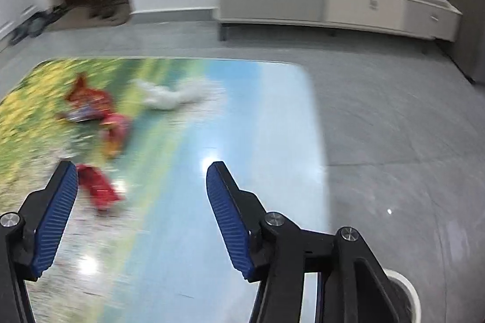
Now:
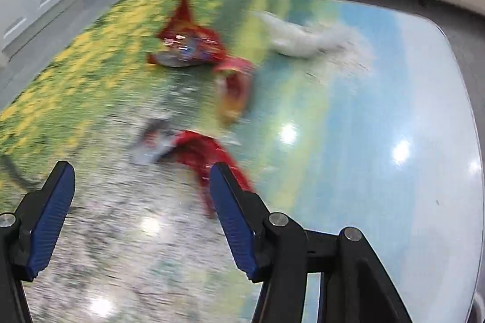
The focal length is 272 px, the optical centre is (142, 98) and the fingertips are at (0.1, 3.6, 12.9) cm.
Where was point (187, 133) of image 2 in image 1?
[84, 166]
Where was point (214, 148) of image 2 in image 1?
[100, 175]
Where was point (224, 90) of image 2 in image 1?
[108, 137]
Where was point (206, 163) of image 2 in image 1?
[94, 184]
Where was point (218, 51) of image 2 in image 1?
[107, 108]
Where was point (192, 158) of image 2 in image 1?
[86, 181]
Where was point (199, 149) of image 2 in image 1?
[90, 175]
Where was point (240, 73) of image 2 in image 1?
[118, 125]
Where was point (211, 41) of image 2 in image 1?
[104, 101]
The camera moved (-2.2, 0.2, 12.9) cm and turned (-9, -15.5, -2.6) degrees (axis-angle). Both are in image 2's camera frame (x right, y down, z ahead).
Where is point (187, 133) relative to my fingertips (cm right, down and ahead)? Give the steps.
Same point in image 1: (84, 166)
Lens distortion: too large to triangulate
Depth by eye ~ 19.8 cm
Right of the camera = (x - centre x) * depth / focal length = (187 - 142) * 19.8 / 272 = 3.3 cm
Down from the camera = (y - centre y) * depth / focal length = (133 - 98) * 19.8 / 272 = 2.5 cm
Offset = (right, down, depth) - fingertips = (3.3, 2.5, 19.8) - (0.1, 3.6, 12.9) = (3.2, -1.1, 6.9) cm
Between the fingers? no
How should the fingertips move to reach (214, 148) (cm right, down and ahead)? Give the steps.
Same point in image 1: (100, 175)
Lens distortion: too large to triangulate
Depth by eye ~ 18.2 cm
Right of the camera ~ 5.0 cm
Down from the camera ~ 3.5 cm
Offset = (right, down, depth) - fingertips = (5.0, 3.5, 18.2) - (0.1, 3.6, 12.9) = (4.9, -0.1, 5.3) cm
Between the fingers? no
